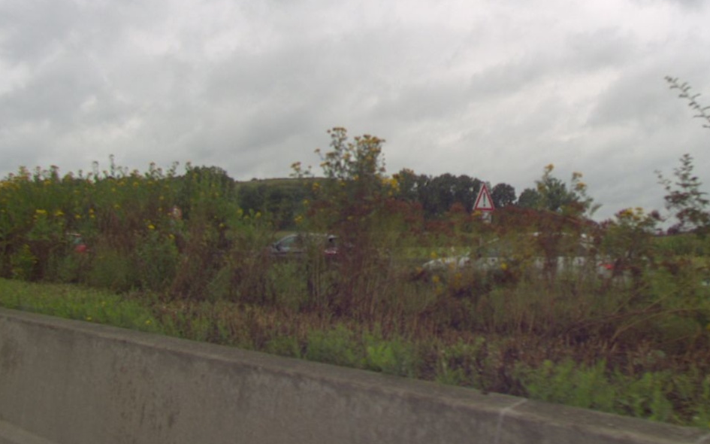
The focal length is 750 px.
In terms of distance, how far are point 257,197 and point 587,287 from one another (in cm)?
285

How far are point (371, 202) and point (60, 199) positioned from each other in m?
5.89

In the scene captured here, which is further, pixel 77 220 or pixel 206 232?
pixel 77 220

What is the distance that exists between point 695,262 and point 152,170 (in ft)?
19.0

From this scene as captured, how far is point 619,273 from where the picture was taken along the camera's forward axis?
12.9 ft

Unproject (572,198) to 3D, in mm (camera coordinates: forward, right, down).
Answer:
(3981, 1180, -125)

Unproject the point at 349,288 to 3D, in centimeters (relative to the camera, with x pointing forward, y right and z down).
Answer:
(527, -3, 45)

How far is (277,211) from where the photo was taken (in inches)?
225

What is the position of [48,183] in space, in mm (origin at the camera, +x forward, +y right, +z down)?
(9395, -3674, -456)

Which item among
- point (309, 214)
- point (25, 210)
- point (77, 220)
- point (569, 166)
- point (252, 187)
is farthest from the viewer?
point (25, 210)

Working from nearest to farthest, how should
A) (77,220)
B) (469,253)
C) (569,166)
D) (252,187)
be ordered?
(569,166), (469,253), (252,187), (77,220)

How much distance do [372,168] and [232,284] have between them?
1.97 m

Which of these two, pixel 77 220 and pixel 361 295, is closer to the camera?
pixel 361 295

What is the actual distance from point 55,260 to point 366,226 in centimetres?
485

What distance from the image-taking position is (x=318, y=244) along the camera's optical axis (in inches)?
214

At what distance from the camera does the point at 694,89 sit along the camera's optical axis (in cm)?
346

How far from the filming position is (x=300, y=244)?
232 inches

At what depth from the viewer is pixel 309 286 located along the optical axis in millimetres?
5729

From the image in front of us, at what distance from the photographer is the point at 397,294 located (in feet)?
17.8

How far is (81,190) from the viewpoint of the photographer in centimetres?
942

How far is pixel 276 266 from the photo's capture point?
19.6 ft

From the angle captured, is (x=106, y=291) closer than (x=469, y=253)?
No

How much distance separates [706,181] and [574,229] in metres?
0.81
